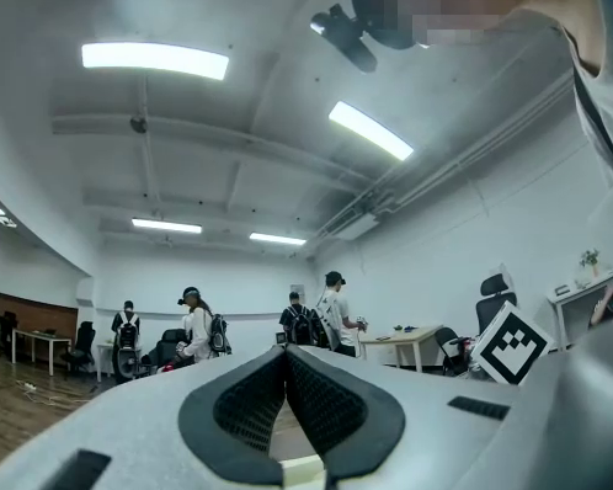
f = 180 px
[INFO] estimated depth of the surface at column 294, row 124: 237cm
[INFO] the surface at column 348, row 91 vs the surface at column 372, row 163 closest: the surface at column 348, row 91
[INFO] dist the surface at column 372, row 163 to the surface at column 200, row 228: 325cm
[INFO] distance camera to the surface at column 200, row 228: 289cm
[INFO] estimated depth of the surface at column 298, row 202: 377cm
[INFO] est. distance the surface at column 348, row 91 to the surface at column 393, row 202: 185cm
